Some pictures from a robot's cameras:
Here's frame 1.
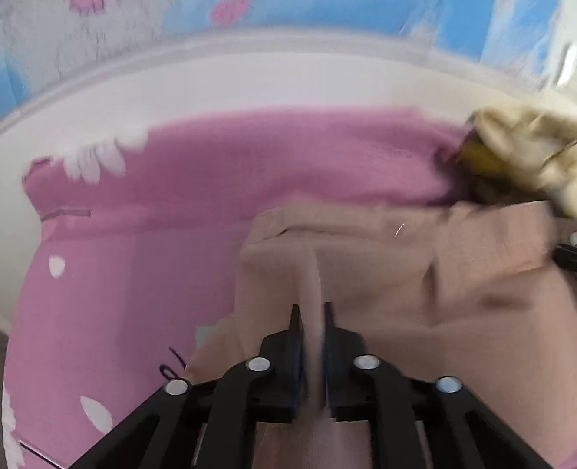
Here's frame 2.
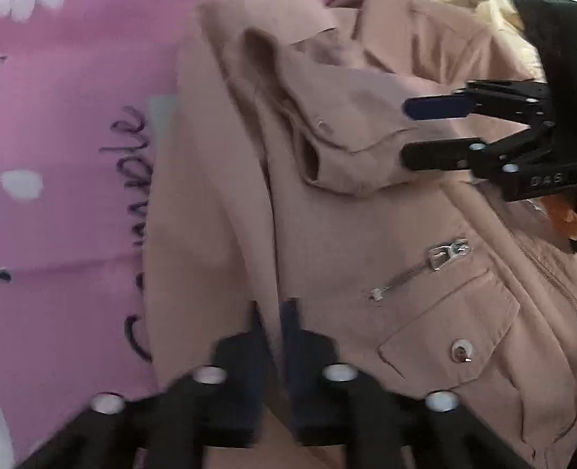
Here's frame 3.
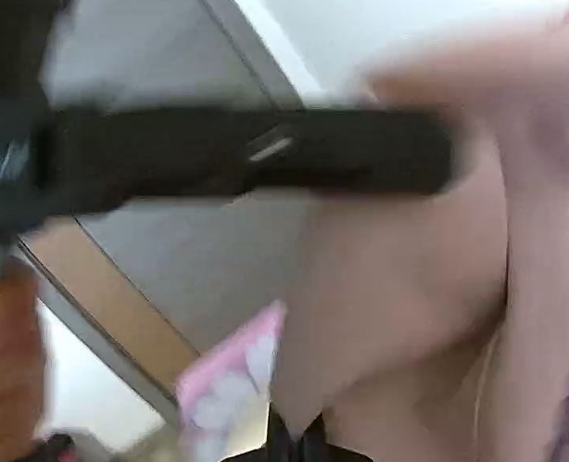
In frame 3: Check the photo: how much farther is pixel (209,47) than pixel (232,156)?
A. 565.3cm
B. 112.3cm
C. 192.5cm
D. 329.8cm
B
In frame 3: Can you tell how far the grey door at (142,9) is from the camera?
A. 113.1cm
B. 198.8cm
A
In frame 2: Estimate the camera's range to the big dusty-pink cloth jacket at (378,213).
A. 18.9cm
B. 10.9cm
A
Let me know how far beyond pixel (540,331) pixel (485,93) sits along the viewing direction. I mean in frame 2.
3.2cm
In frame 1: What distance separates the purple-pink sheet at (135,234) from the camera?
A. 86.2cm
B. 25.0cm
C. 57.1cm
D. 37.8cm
B
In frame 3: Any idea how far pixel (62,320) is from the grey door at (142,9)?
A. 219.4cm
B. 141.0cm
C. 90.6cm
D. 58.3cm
C
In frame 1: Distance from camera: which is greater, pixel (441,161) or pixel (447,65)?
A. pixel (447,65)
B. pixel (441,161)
B
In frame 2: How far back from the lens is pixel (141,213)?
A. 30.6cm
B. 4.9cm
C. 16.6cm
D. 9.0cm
C
